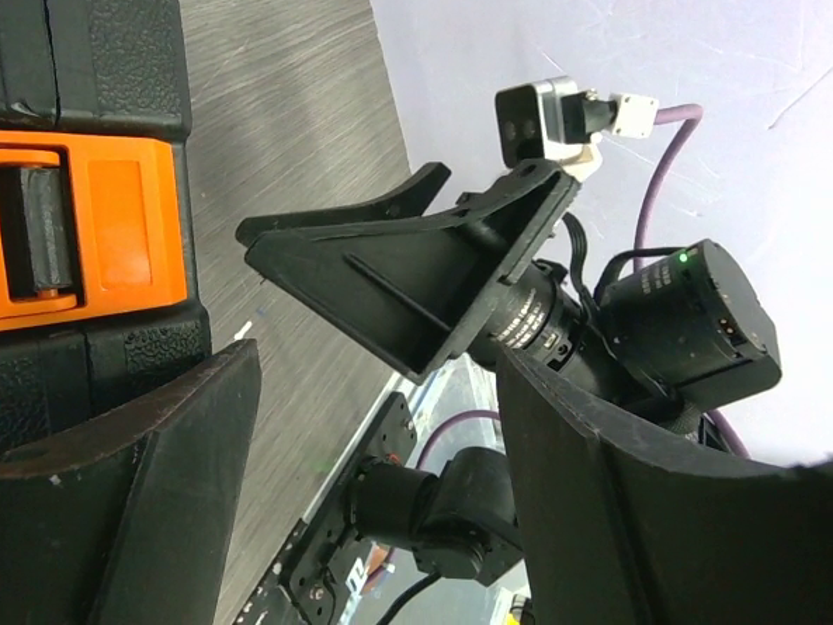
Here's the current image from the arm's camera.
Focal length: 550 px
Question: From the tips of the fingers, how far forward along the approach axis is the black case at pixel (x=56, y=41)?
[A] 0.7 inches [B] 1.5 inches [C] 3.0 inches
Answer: [A] 0.7 inches

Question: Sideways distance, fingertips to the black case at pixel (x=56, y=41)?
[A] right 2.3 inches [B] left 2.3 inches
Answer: [B] left 2.3 inches

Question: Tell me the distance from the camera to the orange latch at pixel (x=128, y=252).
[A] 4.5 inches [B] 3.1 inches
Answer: [A] 4.5 inches

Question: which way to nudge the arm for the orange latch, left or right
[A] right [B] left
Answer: [B] left

